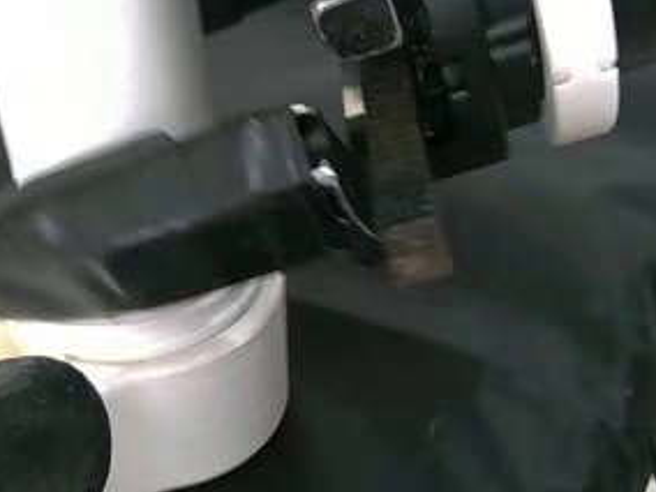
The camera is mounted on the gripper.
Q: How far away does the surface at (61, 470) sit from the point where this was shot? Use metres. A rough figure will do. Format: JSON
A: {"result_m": 0.09}
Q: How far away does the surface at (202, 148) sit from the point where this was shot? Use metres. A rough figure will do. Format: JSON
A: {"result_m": 0.13}
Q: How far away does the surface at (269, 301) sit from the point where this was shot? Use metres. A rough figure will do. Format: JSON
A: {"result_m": 0.18}
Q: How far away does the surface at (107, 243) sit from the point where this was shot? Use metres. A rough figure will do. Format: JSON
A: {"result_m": 0.13}
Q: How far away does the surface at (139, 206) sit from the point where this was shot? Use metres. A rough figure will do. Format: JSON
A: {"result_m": 0.13}
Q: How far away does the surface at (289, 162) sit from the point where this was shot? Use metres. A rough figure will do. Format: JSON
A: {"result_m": 0.13}
